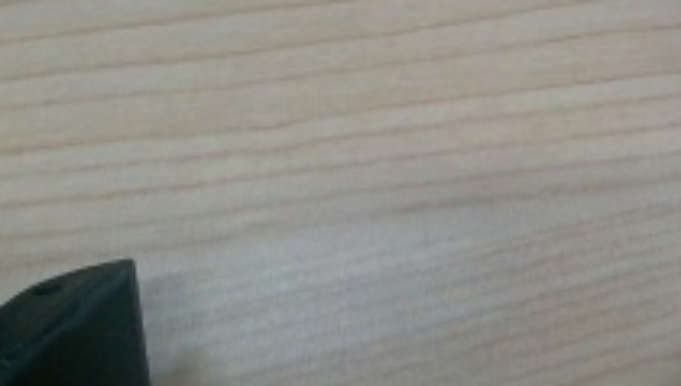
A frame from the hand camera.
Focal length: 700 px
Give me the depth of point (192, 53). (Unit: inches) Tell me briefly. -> In camera coordinates, point (192, 53) has a depth of 5.1 in.
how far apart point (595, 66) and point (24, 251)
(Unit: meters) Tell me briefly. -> Going straight from point (595, 66) to point (24, 251) covers 0.098 m.
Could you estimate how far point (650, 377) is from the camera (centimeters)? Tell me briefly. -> The z-distance from the camera to point (650, 377) is 9.4 cm.
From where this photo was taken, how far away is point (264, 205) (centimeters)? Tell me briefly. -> Point (264, 205) has a depth from the camera of 11.3 cm.
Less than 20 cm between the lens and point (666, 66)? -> yep
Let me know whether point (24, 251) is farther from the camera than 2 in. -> yep
